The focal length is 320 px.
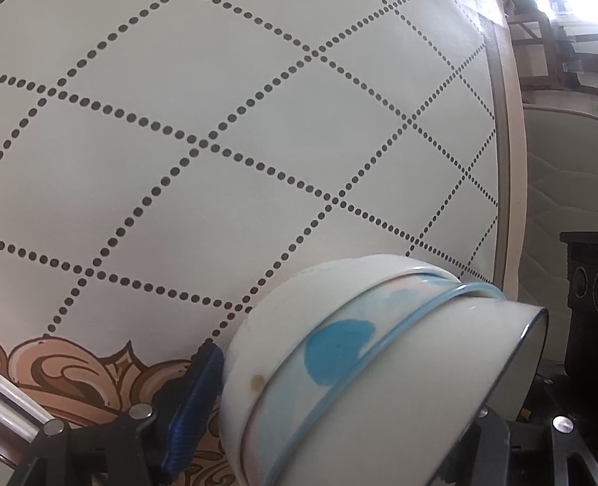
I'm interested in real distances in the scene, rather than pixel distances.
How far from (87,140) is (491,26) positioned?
0.918 feet

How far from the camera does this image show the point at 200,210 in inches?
4.53

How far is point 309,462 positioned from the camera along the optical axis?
70 mm

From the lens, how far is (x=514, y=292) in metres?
0.260

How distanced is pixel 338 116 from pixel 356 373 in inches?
4.21

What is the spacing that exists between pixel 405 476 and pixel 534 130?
46.9 centimetres

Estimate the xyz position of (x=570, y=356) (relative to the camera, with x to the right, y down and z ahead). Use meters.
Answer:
(0.155, 0.062, 0.124)

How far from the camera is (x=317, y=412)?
75 millimetres

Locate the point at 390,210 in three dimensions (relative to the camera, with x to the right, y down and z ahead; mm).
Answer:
(47, -17, 160)

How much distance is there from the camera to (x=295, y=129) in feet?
0.413

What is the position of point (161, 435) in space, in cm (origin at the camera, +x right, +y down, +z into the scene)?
(-3.8, 5.3, 7.1)

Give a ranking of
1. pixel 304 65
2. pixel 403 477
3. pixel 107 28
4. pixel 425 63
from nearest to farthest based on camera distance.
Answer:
pixel 403 477
pixel 107 28
pixel 304 65
pixel 425 63

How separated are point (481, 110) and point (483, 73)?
0.031 metres

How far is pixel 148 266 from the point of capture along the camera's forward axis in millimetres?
109

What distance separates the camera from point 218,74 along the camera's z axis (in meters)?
0.106

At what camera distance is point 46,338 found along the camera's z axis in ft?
0.301

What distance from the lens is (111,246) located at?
10.1 centimetres

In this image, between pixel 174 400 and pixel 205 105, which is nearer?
pixel 174 400

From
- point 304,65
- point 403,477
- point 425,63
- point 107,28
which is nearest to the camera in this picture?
point 403,477

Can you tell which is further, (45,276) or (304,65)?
(304,65)

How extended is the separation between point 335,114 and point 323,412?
117 mm

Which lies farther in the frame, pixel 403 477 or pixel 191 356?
pixel 191 356

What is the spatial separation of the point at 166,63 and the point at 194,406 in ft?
0.385
